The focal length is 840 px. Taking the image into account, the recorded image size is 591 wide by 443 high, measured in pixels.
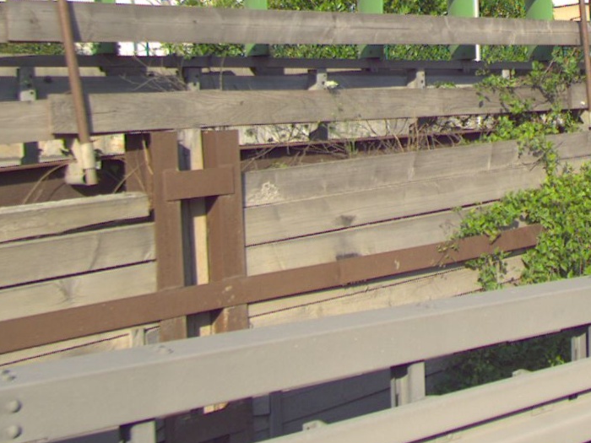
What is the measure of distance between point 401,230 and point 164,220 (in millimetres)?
1138

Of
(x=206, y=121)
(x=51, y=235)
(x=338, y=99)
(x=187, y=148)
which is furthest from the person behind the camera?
(x=338, y=99)

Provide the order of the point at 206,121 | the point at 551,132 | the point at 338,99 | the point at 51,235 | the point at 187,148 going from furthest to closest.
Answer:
the point at 551,132
the point at 338,99
the point at 206,121
the point at 187,148
the point at 51,235

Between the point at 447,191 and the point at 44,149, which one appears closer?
the point at 44,149

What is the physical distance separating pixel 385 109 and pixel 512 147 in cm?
75

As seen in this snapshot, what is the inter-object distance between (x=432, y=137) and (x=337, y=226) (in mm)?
949

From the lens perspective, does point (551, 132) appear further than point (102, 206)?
Yes

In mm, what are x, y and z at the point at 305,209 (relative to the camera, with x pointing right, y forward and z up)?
(49, 3566, 48)

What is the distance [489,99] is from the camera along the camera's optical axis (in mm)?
4396

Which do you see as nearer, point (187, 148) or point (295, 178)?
point (187, 148)

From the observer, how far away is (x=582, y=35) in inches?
190

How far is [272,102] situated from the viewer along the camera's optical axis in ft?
12.0

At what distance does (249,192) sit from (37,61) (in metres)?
0.95

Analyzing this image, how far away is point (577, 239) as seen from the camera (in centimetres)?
425

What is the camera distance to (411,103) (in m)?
4.09

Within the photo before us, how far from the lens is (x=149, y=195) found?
3.26 metres

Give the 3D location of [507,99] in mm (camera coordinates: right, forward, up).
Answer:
(1167, 4475, 643)

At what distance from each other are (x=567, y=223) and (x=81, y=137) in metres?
2.41

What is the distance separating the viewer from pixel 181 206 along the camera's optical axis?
11.1ft

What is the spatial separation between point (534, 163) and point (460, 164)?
543 mm

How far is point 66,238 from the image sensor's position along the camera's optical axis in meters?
3.03

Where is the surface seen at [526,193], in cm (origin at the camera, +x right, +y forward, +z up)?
(119, 421, 13)

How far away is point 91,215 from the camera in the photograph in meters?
3.13
